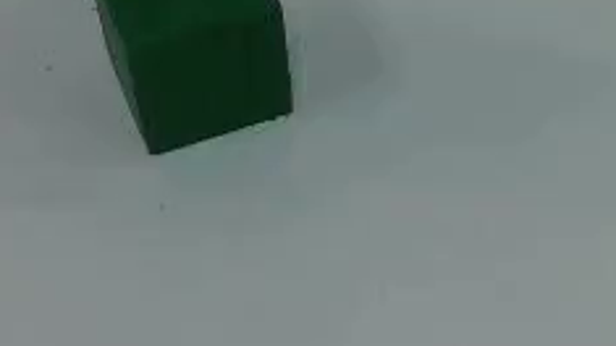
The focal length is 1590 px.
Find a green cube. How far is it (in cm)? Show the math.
Pixel: (190, 11)
Edges: (112, 54), (277, 2)
Span in the image = sqrt((277 - 112)**2 + (54 - 2)**2) = 173 px
True span ~ 5.1 cm
Depth = focal length * true span / span in the image = 1590 * 5.1 / 173 = 46.9 cm
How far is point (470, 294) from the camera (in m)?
0.47
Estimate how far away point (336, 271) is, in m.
0.48
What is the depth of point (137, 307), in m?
0.47
